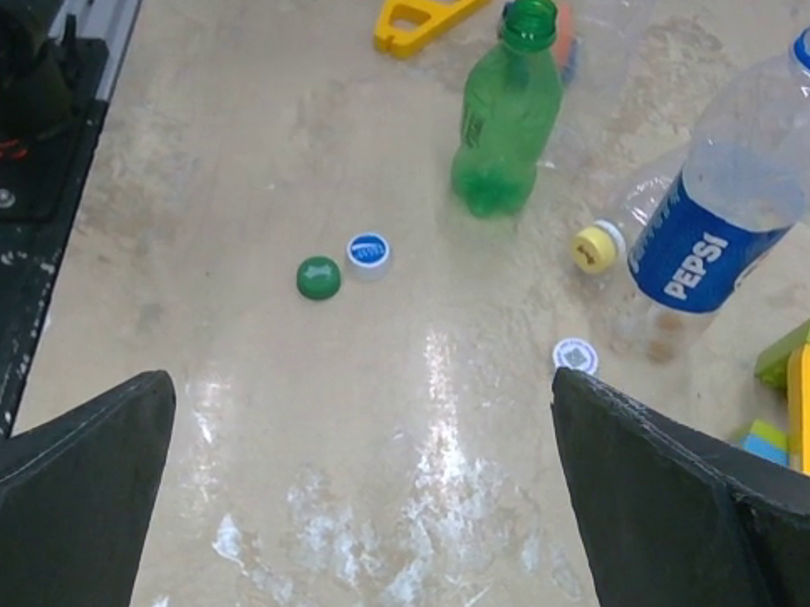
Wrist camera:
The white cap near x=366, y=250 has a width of 2.9 centimeters.
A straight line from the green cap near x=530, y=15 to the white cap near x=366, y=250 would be 17.7 centimeters long.
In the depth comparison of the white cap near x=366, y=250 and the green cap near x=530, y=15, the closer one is the green cap.
